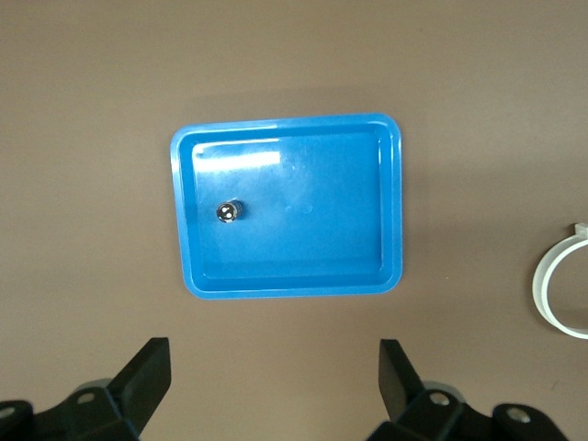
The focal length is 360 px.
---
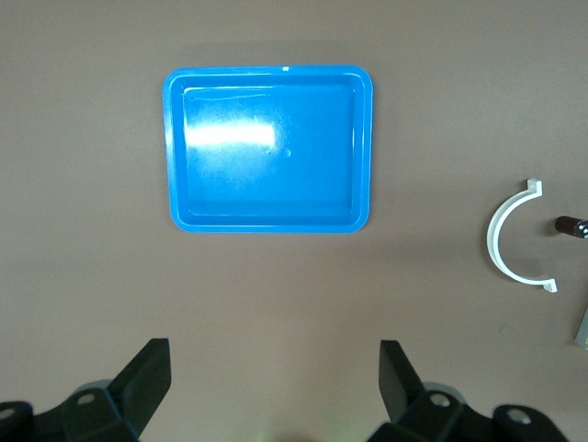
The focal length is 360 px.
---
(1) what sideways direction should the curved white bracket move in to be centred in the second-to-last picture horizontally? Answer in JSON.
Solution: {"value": "left"}
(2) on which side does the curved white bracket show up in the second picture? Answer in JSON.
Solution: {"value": "right"}
